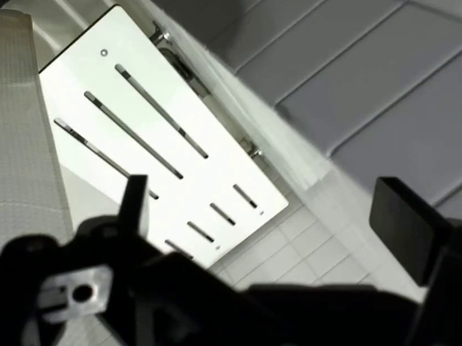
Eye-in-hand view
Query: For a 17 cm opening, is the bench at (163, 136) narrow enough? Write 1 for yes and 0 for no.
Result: 0
